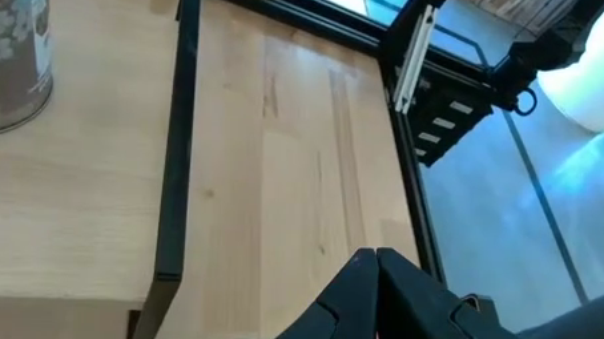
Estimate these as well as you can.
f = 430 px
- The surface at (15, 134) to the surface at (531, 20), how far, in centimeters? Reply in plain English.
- The segment joining the surface at (15, 134) and the surface at (531, 20) has a length of 416.3 cm.
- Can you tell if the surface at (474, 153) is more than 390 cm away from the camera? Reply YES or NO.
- NO
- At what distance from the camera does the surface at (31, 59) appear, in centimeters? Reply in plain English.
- The camera sees the surface at (31, 59) at a depth of 19.5 cm.
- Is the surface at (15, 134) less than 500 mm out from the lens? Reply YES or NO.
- YES
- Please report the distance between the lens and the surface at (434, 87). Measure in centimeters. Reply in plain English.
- The surface at (434, 87) is at a depth of 72.0 cm.
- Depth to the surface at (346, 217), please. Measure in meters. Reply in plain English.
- Seen from the camera, the surface at (346, 217) lies at a depth of 0.471 m.
